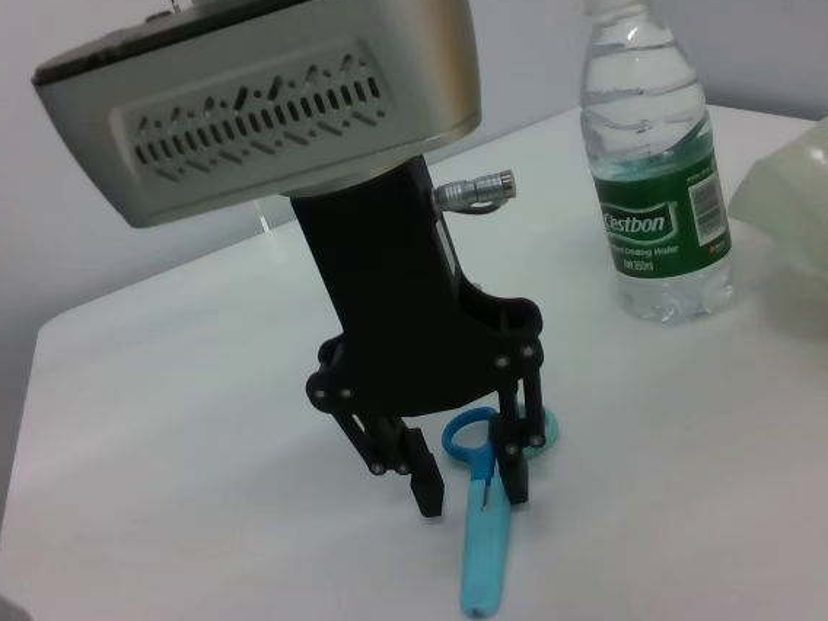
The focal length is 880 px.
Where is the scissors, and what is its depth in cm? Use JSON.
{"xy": [489, 556], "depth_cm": 33.3}
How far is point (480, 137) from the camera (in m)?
0.873
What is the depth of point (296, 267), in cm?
70.5
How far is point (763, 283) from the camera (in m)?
0.463
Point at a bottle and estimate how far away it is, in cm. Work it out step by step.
Position in the image: (653, 169)
Edge pixels: (586, 154), (711, 125)
Size in pixels = √((711 − 586)² + (154 − 125)²) = 128 px
Physical size ≈ 5.9 cm
Distance = focal length × physical size / size in pixels = 880 × 5.9 / 128 = 40.6 cm
